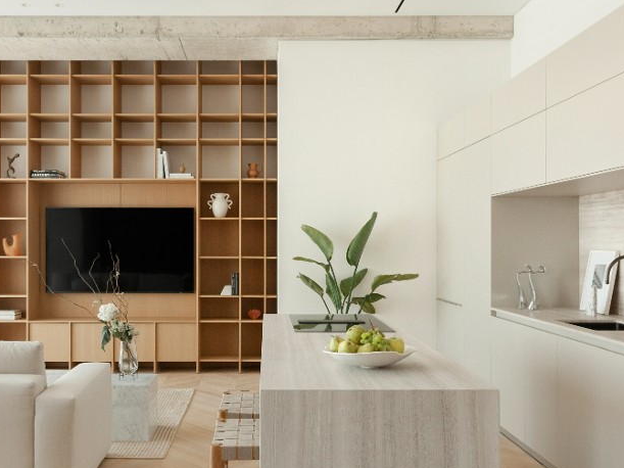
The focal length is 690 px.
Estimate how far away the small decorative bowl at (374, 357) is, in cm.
212.5
